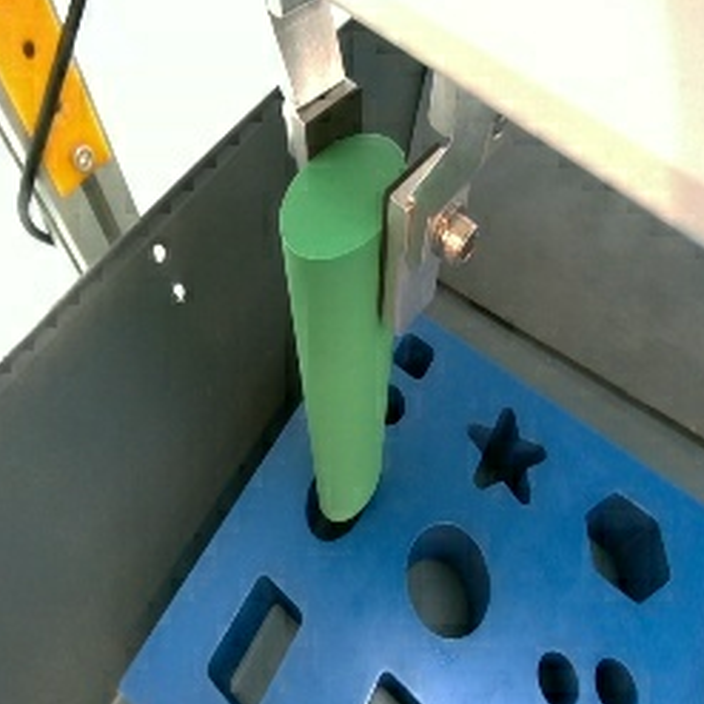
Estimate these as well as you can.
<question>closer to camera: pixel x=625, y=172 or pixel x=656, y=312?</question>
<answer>pixel x=625, y=172</answer>
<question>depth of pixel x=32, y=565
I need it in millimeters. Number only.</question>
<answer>198</answer>
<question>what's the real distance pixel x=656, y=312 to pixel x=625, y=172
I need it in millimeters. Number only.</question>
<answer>305</answer>
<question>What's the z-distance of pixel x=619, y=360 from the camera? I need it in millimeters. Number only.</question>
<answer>328</answer>
